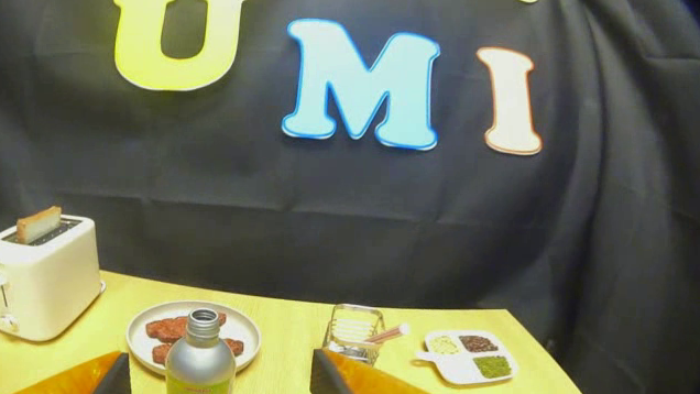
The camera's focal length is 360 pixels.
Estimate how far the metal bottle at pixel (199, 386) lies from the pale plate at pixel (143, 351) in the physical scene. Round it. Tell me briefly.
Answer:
Somewhere around 23 centimeters.
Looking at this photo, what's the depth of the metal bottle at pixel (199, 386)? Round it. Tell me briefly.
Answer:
22 centimeters, roughly.
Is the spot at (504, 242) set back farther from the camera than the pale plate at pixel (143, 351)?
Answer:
Yep
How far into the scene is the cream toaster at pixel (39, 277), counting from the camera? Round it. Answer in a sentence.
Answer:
That's 34 centimeters.
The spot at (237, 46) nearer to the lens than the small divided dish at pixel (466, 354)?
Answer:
Nope
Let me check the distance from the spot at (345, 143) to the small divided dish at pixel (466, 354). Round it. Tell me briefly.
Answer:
Best guess: 49 centimeters.
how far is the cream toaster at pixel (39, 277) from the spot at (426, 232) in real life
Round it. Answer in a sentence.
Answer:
I get 71 centimeters.
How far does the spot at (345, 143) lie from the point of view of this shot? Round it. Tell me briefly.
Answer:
Around 72 centimeters.
